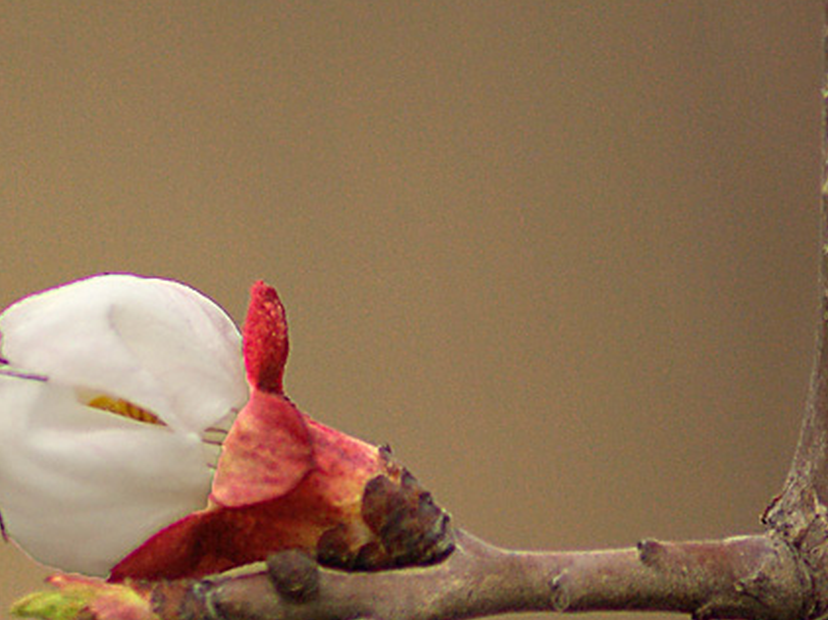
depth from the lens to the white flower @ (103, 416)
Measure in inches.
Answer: About 3.7 inches.
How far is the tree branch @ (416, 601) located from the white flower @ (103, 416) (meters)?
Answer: 0.016 meters
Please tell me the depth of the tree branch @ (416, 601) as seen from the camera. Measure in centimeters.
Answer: It's about 9.1 centimeters away.
